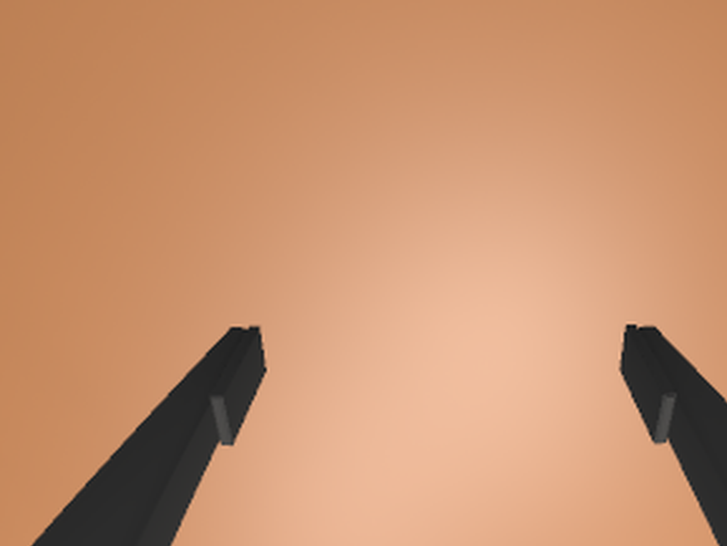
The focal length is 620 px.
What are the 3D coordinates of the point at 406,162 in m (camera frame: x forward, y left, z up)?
(0.111, -0.008, 0.020)

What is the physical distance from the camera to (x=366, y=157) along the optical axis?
111mm

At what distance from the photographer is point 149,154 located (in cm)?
11.6

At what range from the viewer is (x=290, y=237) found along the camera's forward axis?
0.120 metres

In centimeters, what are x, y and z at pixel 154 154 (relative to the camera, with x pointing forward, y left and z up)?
(11.6, 4.1, 2.2)

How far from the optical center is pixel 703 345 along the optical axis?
122mm

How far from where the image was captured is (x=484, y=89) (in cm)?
10.4

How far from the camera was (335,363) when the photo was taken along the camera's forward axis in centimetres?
13.2

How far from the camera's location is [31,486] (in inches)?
6.59

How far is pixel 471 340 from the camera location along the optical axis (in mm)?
126

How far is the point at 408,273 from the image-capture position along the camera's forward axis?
12.1 centimetres
